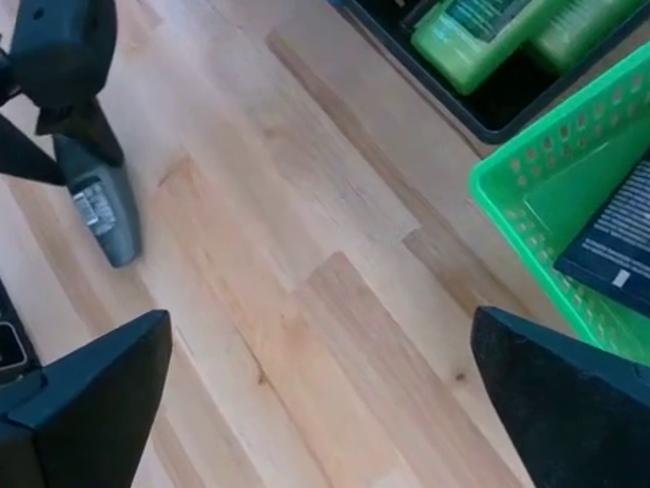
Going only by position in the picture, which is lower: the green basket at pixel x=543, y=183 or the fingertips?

The fingertips are lower in the picture.

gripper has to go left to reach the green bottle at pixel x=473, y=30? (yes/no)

no

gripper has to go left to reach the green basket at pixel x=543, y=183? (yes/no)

no

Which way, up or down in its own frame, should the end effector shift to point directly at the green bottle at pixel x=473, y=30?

In gripper coordinates, the vertical direction toward the green bottle at pixel x=473, y=30 is up.

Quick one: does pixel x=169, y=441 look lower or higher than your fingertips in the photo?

Pixel x=169, y=441 is lower in the photo.

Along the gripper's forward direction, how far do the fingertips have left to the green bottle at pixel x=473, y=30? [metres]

Only counting the approach direction, the green bottle at pixel x=473, y=30 is forward of the fingertip plane by 0.112 m.

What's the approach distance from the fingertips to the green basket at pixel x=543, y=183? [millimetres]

Ignoring sideways offset, the green basket at pixel x=543, y=183 is ahead of the fingertips along the tool axis by 119 mm.

